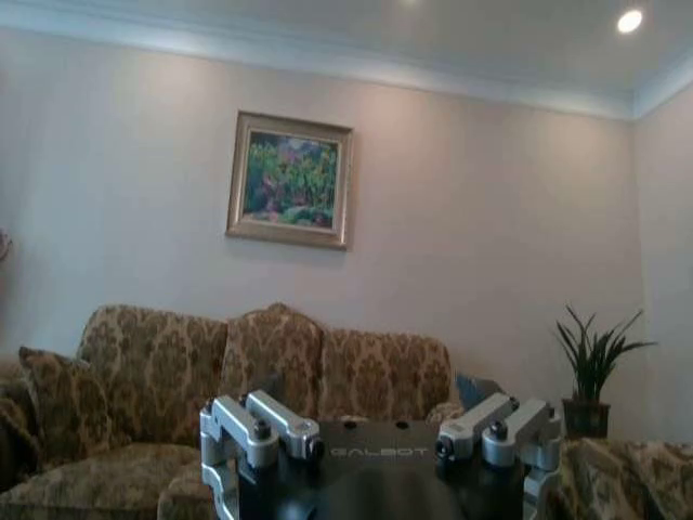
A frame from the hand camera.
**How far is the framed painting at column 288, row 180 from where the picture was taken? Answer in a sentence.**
It's roughly 2.38 metres from the lens.

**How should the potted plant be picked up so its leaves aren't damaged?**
Grip it by the pot

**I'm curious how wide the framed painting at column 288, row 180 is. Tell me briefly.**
0.82 metres wide.

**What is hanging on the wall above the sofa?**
A framed painting is hanging on the wall above the sofa.

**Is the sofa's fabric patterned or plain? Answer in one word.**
Patterned

